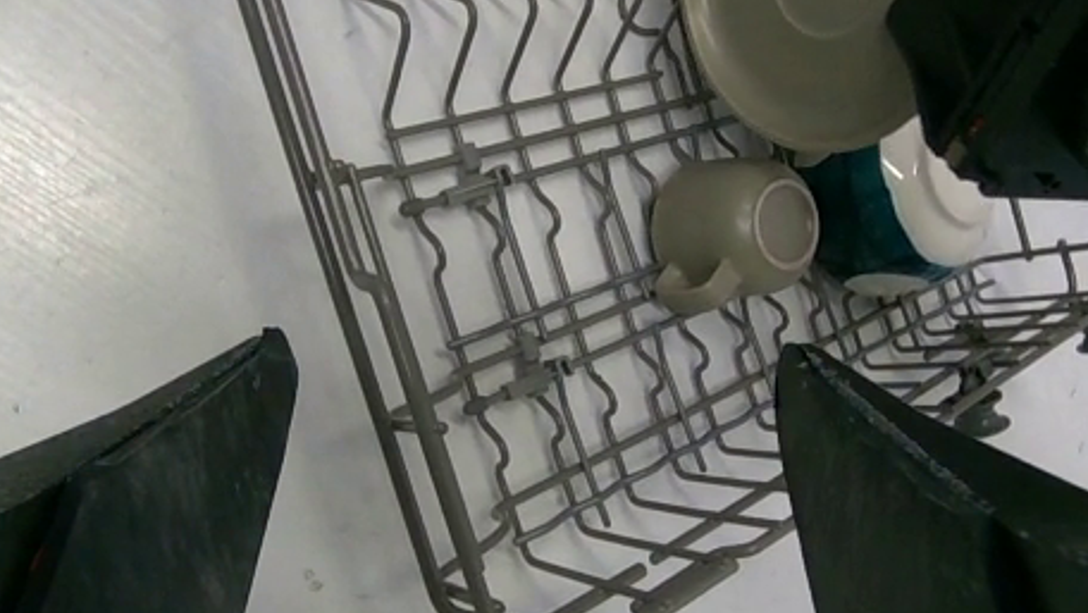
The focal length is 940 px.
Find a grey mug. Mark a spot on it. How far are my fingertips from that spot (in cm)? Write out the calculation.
Where the fingertips would meet: at (531, 360), depth ≈ 14.9 cm
Grey mug: at (740, 232), depth ≈ 39.8 cm
Ahead = object depth − fingertip depth = 39.8 − 14.9 = 24.9 cm
Right of the fingertips ≈ 7.9 cm
Down from the fingertips ≈ -2.5 cm
Distance = √(ahead² + right² + down²) = √(24.9² + 7.9² + (-2.5)²) = 26.2 cm
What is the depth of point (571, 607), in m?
0.330
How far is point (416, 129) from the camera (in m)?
0.381
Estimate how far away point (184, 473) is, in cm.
10.9
